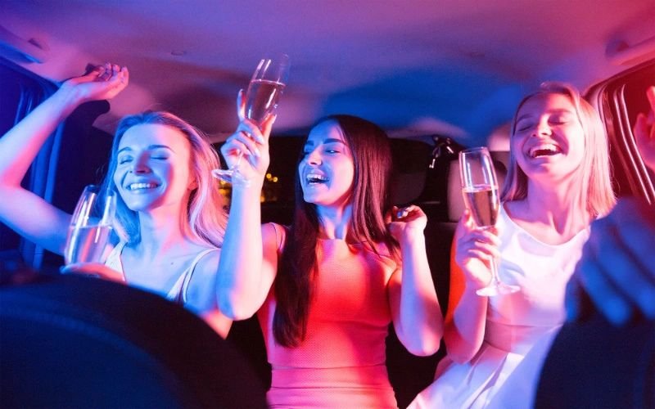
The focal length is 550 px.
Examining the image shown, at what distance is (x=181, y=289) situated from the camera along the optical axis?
1104 millimetres

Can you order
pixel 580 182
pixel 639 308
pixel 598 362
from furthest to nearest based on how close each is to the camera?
pixel 580 182, pixel 639 308, pixel 598 362

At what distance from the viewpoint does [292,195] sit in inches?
45.5

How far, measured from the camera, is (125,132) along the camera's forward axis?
1177mm

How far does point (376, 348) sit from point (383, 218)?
0.27m

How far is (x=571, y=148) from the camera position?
1.10m

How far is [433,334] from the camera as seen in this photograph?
1066 mm

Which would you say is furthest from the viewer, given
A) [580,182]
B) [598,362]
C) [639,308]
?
[580,182]

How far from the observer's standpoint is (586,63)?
111 cm

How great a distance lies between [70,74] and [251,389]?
949mm

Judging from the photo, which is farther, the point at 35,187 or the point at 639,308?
the point at 35,187

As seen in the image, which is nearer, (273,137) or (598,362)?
(598,362)

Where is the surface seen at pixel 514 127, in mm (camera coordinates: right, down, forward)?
(381, -158, 1125)

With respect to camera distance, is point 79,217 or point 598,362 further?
point 79,217

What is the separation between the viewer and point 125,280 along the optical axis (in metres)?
1.13

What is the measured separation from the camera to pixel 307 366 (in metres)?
1.11

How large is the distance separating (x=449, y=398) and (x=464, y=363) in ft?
0.24

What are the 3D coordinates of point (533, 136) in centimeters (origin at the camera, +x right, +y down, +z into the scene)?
(41, -14, 110)

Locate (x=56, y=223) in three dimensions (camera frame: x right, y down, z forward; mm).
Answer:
(-581, 41, 1185)

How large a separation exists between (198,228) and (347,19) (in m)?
0.52

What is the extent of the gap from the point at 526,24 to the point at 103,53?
0.86 meters

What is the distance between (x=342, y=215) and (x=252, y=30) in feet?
1.37

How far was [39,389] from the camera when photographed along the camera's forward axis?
0.47 meters
